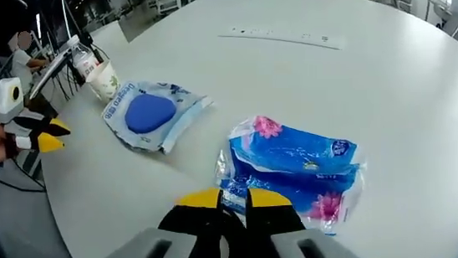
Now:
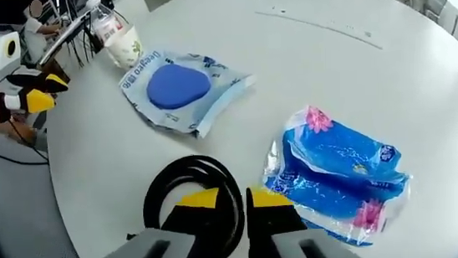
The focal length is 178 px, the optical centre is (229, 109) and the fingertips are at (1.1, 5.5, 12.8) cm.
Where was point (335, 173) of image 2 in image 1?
[280, 171]
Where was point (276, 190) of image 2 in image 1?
[231, 191]
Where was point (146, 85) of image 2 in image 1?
[124, 114]
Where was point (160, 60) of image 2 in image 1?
[135, 91]
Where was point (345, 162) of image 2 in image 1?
[292, 161]
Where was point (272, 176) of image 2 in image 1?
[225, 179]
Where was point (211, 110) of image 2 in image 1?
[172, 130]
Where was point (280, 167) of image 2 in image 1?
[230, 171]
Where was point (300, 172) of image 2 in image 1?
[251, 173]
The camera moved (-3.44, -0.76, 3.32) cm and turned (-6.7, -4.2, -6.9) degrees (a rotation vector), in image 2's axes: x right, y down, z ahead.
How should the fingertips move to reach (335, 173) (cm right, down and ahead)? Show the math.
In image 1: (280, 171)
Lens distortion: too large to triangulate
Depth ~ 11.7 cm
Right of the camera ~ 8.5 cm
Down from the camera ~ 5.1 cm
From the fingertips = (right, down, depth) - fingertips = (8.5, 5.1, 11.7) - (1.1, 5.5, 12.8) = (7.4, -0.4, -1.1) cm
If I closed now, would that point be between the fingertips? no
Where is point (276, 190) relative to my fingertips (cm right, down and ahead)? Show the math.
In image 1: (231, 191)
Lens distortion: too large to triangulate
Depth ~ 13.8 cm
Right of the camera ~ 4.0 cm
Down from the camera ~ 7.0 cm
From the fingertips = (right, down, depth) - fingertips = (4.0, 7.0, 13.8) - (1.1, 5.5, 12.8) = (2.9, 1.5, 1.0) cm
If I closed now, would that point be between the fingertips? maybe
